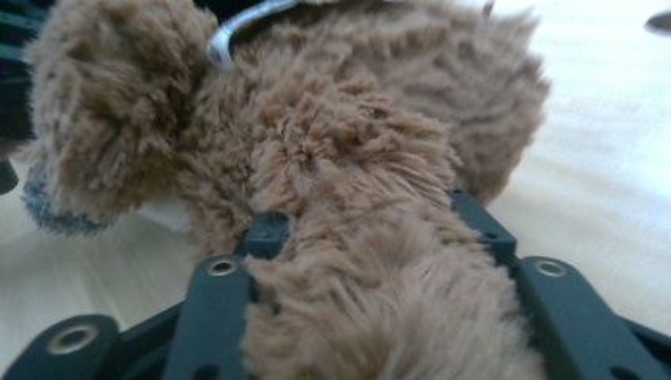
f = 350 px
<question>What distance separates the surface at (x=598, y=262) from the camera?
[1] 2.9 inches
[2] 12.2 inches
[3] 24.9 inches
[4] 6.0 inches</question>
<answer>4</answer>
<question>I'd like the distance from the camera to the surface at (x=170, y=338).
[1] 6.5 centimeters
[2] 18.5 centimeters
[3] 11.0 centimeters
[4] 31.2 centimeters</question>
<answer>1</answer>
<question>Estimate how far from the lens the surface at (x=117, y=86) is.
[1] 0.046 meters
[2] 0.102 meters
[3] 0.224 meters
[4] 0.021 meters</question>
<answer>2</answer>
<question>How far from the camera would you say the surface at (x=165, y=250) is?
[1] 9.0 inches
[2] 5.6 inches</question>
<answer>1</answer>
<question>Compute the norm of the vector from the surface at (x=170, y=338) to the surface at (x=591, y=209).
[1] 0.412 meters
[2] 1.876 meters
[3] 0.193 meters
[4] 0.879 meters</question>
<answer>3</answer>
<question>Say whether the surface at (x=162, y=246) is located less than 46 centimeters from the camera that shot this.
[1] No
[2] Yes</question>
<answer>2</answer>
